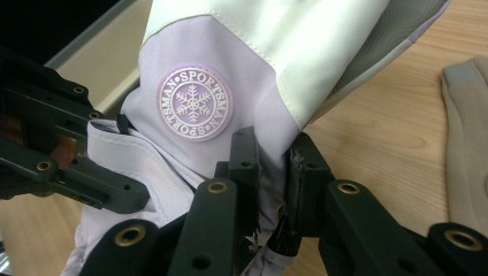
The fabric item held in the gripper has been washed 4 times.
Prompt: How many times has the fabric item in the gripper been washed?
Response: It has been washed 4 times.

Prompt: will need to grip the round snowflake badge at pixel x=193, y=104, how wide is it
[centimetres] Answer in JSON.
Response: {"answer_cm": 2.6}

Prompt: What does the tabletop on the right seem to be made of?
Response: Wood or wood-look laminate

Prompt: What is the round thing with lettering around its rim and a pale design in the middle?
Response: It is a circular logo with a snowflake at its centre.

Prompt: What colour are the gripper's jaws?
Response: The gripper's jaws are black.

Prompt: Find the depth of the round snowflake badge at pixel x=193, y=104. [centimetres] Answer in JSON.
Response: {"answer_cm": 8.8}

